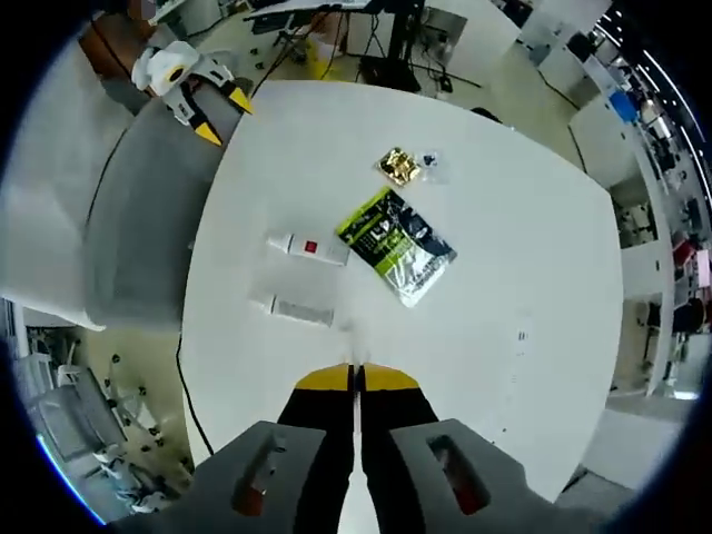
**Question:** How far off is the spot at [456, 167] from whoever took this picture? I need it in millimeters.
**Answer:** 382 millimeters

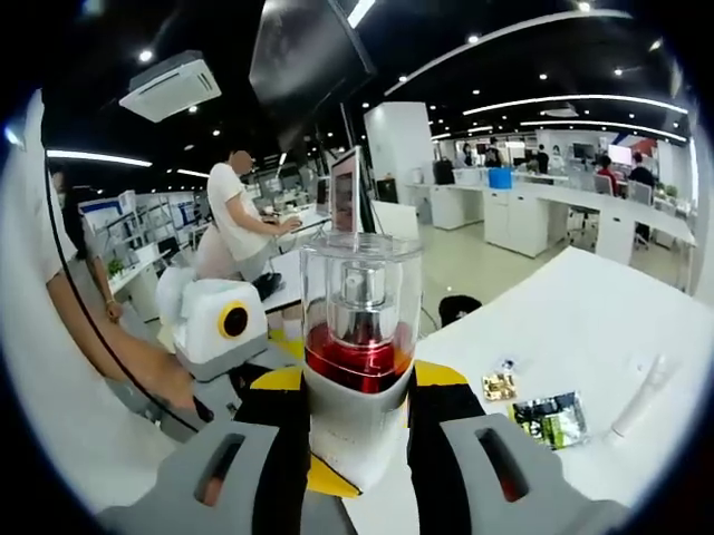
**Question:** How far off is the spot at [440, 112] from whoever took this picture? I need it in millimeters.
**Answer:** 4663 millimeters

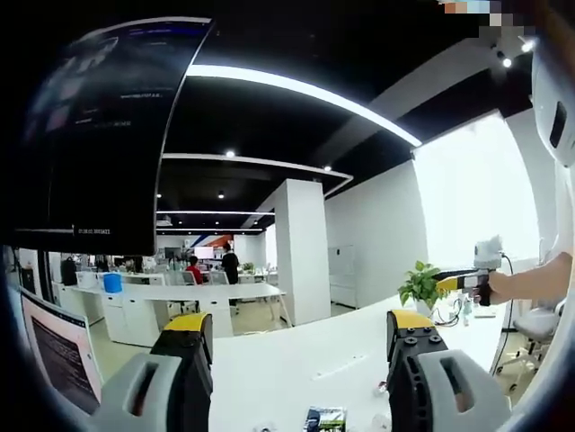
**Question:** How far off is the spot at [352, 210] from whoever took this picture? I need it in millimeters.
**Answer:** 3668 millimeters

